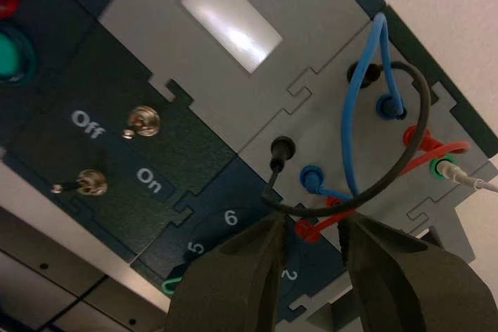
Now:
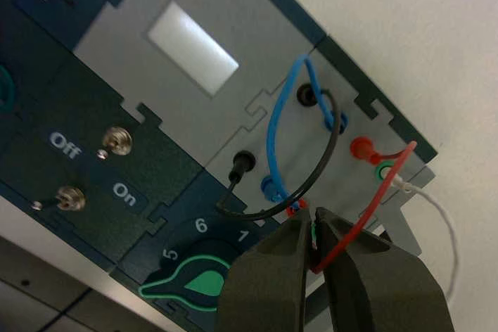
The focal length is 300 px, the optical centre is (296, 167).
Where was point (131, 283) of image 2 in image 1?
[152, 276]
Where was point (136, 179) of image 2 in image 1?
[162, 164]
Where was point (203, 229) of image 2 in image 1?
[233, 222]
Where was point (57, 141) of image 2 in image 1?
[79, 120]
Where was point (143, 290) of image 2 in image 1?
[166, 286]
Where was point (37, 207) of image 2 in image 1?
[57, 190]
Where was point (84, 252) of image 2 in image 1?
[104, 241]
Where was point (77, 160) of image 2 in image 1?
[99, 141]
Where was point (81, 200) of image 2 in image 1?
[103, 185]
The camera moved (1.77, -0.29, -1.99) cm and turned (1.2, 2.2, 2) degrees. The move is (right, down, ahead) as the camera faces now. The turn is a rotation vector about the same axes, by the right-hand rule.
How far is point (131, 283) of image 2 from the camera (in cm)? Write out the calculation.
Same point in image 1: (152, 276)
Lens distortion: small
With the camera's turn undone = (152, 276) rotated by (-1.2, -2.2, -2) degrees = (140, 291)
Disparity in x = 140 - 131 = 9 px, too small to triangulate
Depth by eye ≈ 21.0 cm
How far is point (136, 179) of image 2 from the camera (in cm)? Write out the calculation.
Same point in image 1: (162, 164)
Lens distortion: small
With the camera's turn undone = (162, 164) rotated by (-1.2, -2.2, -2) degrees = (148, 175)
Disparity in x = 148 - 136 = 12 px
Pixels from centre = 148 - 296 = -148 px
Depth = (focal length × move right - pixels from centre × move ahead) / disparity = (300 × 1.77 - (-148) × (-1.99)) / 12 = (531 - 294.52) / 12 = 236.48 / 12 = 19.7 cm
